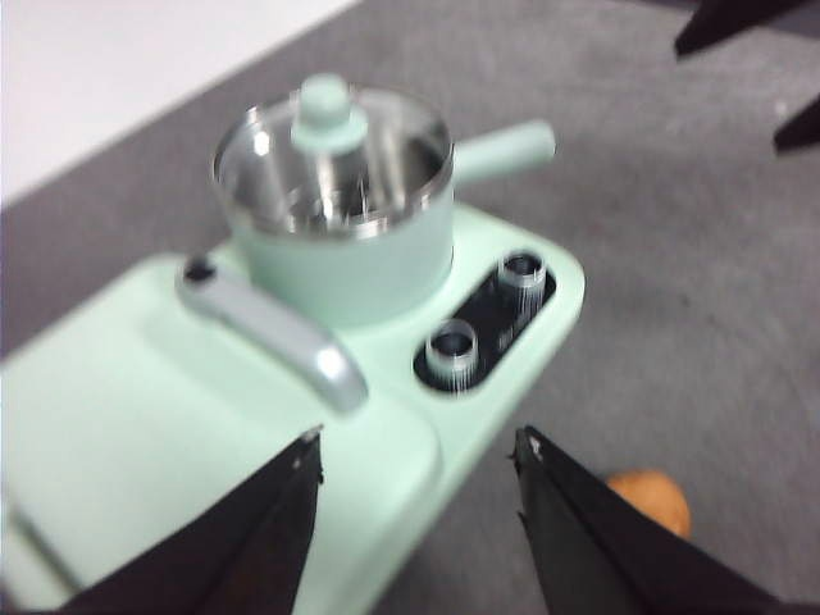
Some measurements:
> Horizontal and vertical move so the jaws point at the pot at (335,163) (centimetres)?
5.6 left / 2.7 up
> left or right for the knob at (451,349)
right
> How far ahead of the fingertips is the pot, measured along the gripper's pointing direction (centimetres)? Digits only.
28.1
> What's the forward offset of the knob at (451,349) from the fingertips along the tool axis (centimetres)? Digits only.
22.8
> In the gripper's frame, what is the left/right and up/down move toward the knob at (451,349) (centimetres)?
1.9 right / 8.1 down
